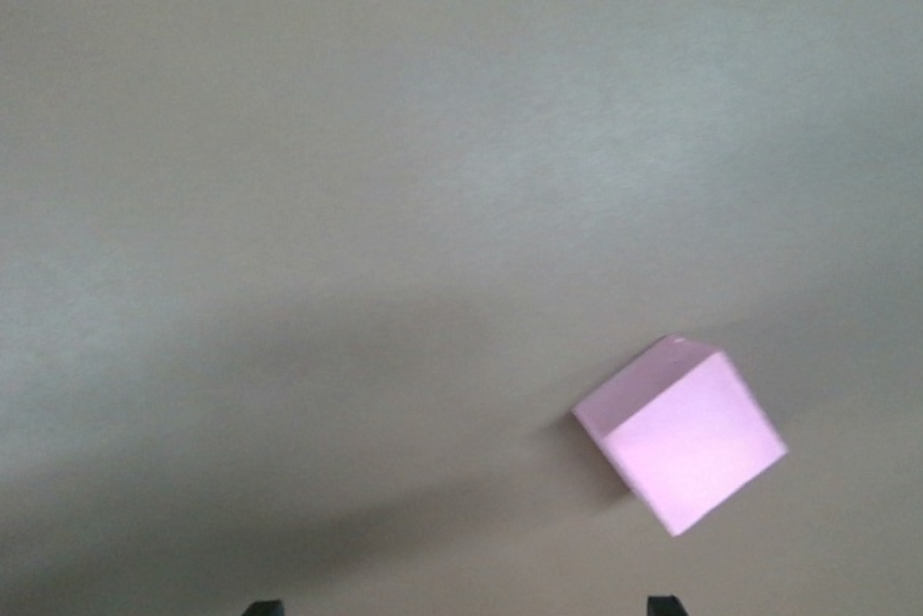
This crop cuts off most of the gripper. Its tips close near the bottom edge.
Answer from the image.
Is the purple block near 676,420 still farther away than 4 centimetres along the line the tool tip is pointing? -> yes
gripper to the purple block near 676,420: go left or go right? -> Should be right.
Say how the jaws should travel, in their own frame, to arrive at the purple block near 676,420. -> Go 8.4 centimetres right, 3.1 centimetres up and 10.6 centimetres forward.
